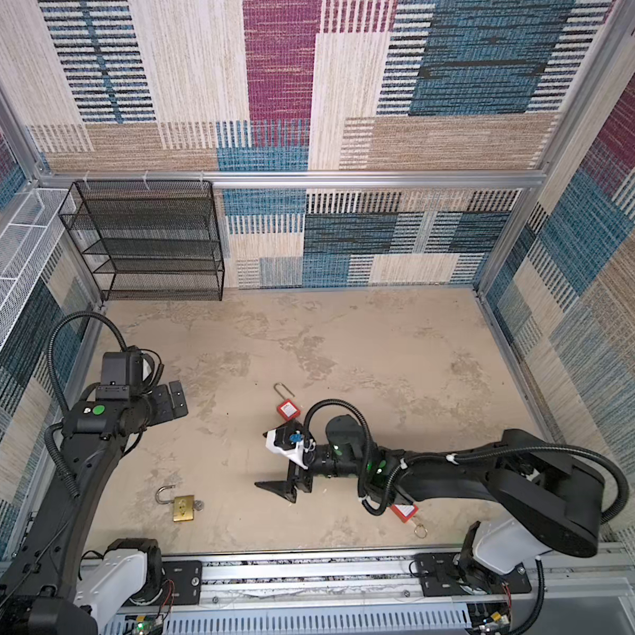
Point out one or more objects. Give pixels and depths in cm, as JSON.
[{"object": "aluminium front rail", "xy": [248, 589], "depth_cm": 73.5}]
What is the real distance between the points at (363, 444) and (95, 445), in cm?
38.9
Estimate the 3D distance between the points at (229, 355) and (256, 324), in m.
0.13
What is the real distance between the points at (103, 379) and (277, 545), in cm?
47.3
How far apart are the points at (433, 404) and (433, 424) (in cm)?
5.2
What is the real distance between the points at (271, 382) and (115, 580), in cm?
55.9
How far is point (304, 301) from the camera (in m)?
1.21
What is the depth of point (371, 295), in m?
1.24
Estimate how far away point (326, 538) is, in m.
0.79
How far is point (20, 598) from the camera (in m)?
0.38
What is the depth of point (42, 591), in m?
0.38
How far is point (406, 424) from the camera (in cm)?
95.5
